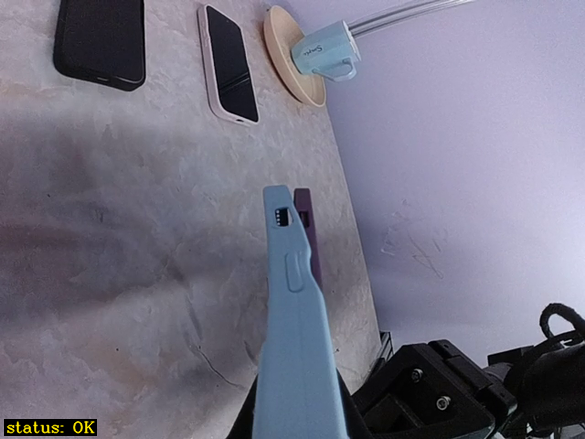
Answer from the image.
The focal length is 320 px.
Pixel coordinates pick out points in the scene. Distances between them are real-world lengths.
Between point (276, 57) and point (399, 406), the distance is 46.0 cm.
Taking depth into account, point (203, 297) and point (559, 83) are 81.0 cm apart.
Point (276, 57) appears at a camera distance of 44.0 cm.
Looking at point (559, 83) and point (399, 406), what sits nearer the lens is point (399, 406).
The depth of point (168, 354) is 19.1 cm.
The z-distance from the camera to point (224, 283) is 26.1 cm.
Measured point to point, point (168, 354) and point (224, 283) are 8.3 cm apart.
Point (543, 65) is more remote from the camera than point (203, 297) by 28.7 cm.
